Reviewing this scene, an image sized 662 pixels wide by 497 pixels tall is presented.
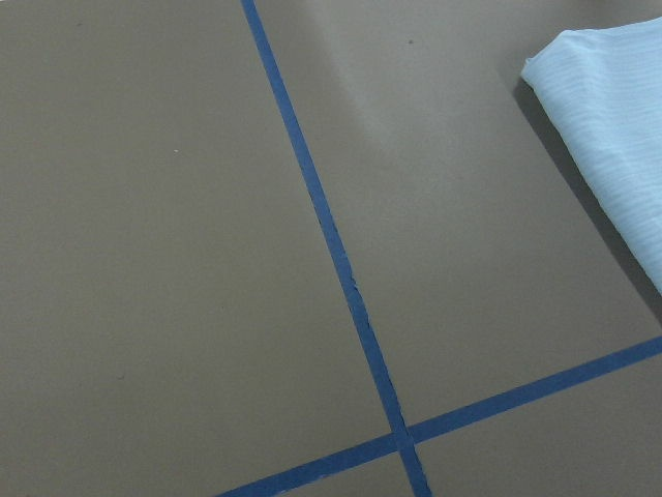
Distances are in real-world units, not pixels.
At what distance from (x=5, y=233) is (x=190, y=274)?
12.1cm

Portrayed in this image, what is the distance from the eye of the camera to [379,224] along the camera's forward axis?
330 millimetres

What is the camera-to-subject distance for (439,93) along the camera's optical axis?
0.383m

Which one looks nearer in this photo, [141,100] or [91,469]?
[91,469]

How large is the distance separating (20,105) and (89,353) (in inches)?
7.69

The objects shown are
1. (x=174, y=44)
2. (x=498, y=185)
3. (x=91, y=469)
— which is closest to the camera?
(x=91, y=469)

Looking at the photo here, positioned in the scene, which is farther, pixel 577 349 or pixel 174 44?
pixel 174 44

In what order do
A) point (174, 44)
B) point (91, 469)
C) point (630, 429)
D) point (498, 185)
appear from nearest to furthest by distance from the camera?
1. point (91, 469)
2. point (630, 429)
3. point (498, 185)
4. point (174, 44)

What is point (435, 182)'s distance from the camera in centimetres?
34.8

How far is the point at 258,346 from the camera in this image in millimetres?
290

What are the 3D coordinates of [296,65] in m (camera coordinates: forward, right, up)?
(0.381, -0.028, 0.147)

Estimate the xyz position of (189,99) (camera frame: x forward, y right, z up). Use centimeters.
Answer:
(35.9, -10.6, 11.3)

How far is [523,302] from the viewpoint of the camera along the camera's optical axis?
317 mm

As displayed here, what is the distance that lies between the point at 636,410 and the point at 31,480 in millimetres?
350

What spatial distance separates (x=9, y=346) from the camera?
0.278 m

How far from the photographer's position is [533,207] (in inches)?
13.71

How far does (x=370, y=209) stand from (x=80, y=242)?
7.53 inches

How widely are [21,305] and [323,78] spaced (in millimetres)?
263

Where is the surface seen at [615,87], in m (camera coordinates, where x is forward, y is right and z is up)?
(0.403, 0.239, 0.138)

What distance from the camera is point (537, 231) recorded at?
0.340 m

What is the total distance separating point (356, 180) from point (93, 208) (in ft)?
0.584

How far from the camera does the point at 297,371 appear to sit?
0.286m

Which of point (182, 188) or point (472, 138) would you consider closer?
point (182, 188)
